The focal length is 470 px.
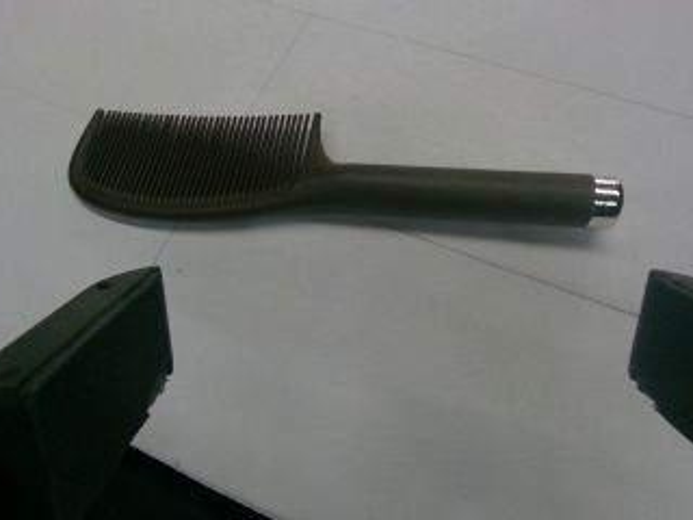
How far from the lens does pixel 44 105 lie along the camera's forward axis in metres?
0.222

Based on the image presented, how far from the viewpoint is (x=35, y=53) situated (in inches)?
9.26

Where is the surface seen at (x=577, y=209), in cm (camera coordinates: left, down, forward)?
(-8.0, -1.8, 16.2)

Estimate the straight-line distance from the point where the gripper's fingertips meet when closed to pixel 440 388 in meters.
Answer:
0.065

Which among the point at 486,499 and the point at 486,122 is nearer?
the point at 486,499

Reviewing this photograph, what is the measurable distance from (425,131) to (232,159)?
8.2 cm

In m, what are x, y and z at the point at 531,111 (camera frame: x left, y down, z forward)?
(-0.079, -0.063, 0.198)

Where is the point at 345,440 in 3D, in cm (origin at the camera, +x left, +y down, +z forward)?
(0.0, 6.0, 15.7)

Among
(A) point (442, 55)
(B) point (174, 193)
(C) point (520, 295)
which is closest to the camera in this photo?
(C) point (520, 295)

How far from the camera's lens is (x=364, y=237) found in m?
0.183

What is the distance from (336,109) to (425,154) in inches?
1.78

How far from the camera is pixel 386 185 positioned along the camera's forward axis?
175 millimetres

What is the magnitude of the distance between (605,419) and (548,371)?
0.022 meters

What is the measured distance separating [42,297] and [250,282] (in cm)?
8.3

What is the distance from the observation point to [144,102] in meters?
0.218

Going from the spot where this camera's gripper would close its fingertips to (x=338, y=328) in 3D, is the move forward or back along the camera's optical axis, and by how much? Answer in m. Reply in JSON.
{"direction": "forward", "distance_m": 0.059}

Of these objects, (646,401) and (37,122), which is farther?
(37,122)

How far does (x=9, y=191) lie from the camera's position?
8.08 inches

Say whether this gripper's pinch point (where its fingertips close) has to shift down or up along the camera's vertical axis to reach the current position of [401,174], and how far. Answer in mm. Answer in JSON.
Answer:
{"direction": "up", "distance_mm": 38}

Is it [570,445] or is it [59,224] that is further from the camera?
[59,224]

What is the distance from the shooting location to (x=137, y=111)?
0.710 feet

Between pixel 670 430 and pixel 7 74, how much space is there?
0.318 m

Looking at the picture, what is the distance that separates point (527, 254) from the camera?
0.175m

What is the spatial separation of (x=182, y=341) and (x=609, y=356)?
151 millimetres

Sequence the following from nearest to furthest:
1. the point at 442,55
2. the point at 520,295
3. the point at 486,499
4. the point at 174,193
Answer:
the point at 486,499 → the point at 520,295 → the point at 174,193 → the point at 442,55

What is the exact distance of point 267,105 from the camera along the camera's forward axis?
211 mm

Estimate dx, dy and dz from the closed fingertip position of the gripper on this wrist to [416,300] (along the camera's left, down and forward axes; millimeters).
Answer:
(-15, 8, 60)
